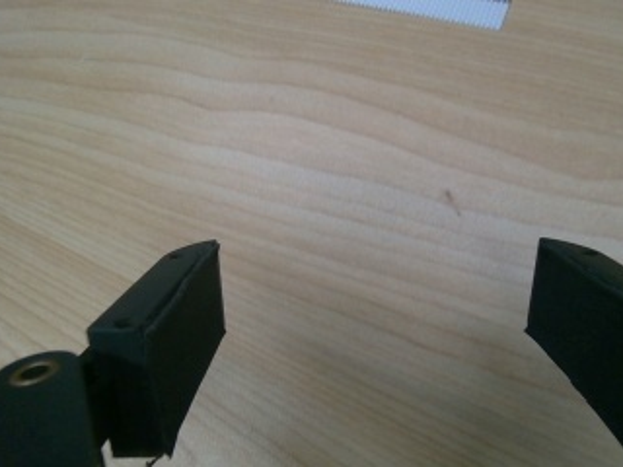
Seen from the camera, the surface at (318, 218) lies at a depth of 14.0 cm.
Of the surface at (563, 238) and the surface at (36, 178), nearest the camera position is the surface at (563, 238).
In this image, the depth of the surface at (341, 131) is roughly 15.1 cm.
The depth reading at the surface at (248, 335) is 12.9 cm.
